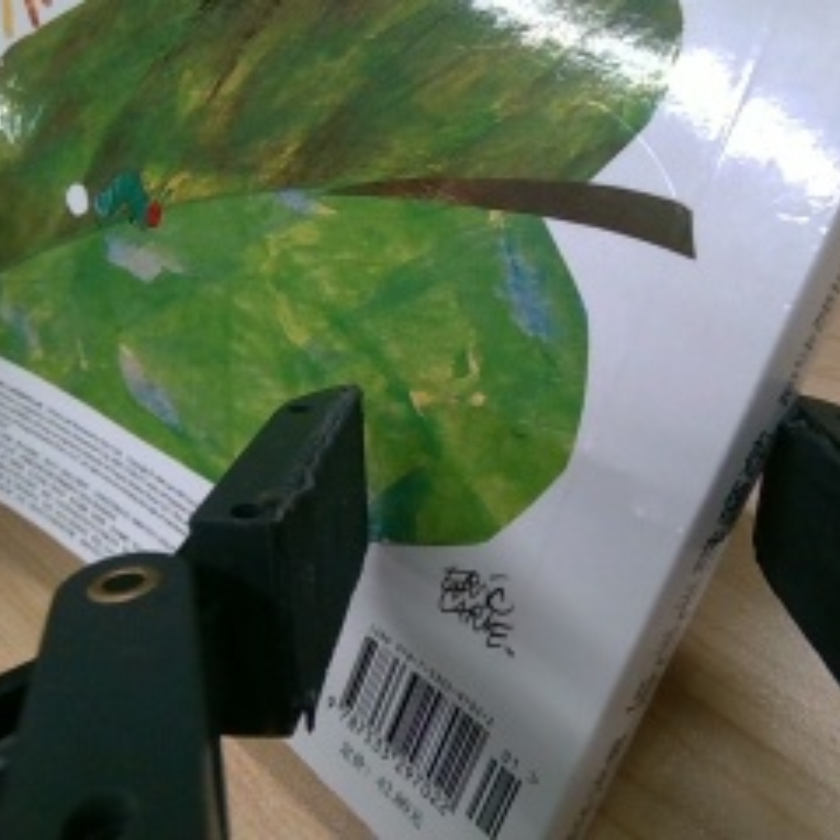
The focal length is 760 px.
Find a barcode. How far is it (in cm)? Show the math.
Position in the image: (400, 708)
Edges: (351, 671), (470, 774)
Size in the image = sqrt((470 - 351)^2 + (774 - 671)^2) = 157 px
Real size: about 2.0 cm
Distance from the camera = focal length * real size / size in the image = 760 * 2.0 / 157 = 9.7 cm
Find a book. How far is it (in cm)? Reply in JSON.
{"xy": [509, 211], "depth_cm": 8.8}
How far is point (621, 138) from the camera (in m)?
0.083
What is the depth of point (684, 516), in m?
0.081
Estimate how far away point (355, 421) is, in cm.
9.1
